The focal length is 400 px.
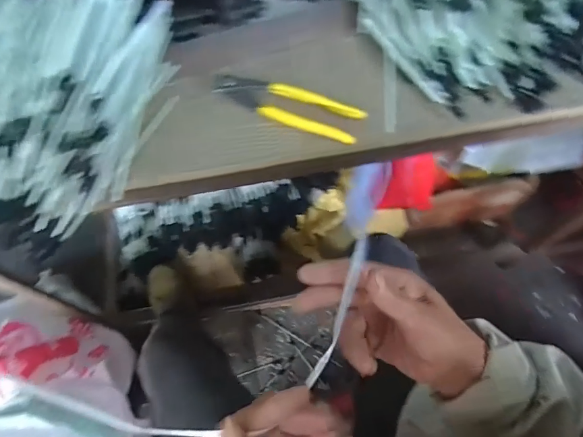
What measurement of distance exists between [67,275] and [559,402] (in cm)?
130.7

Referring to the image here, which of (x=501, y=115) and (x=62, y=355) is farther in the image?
(x=62, y=355)

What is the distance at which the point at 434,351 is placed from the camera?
283 millimetres

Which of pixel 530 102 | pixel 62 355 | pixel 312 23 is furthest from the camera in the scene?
pixel 62 355

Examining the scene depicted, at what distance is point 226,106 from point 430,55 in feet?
0.762

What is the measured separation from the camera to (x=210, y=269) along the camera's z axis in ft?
3.544

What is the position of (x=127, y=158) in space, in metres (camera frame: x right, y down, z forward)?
(-0.159, -0.058, 0.382)

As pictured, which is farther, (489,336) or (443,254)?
(443,254)

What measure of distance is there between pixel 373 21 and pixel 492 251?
910 millimetres

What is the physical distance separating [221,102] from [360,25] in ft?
0.597

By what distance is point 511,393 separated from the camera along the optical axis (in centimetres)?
29.9

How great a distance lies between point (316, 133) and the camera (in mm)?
425

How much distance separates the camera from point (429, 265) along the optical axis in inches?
50.01

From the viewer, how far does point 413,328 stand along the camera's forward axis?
0.277 m

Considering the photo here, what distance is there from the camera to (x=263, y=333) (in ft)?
3.647

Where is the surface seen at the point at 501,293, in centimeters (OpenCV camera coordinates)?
(60.8, 21.6, 118.3)

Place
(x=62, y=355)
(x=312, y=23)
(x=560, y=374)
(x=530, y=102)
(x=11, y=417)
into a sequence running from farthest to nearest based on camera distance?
(x=62, y=355), (x=11, y=417), (x=312, y=23), (x=530, y=102), (x=560, y=374)

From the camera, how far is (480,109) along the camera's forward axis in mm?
428

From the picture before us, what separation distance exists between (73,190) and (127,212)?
79.8 centimetres

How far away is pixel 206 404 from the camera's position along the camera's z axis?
1.725 feet

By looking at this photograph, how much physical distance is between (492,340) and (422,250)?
0.979m

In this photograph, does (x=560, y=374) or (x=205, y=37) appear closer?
(x=560, y=374)

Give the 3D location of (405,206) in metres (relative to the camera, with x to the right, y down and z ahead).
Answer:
(0.257, -0.028, 0.913)
